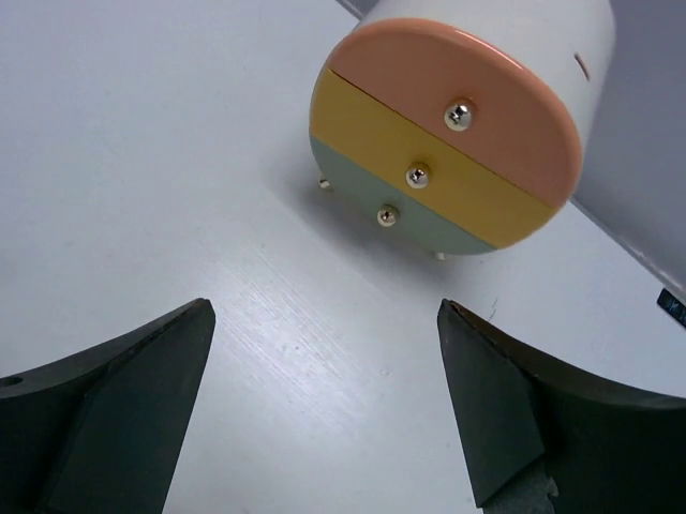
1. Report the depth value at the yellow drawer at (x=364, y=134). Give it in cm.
36.5cm
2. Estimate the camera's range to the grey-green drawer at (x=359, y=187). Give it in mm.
427mm
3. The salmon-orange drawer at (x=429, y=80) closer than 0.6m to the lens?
yes
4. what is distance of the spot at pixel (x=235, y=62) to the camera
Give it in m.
0.540m
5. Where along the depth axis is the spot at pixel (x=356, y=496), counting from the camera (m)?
0.382m
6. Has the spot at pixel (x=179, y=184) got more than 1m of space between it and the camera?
no
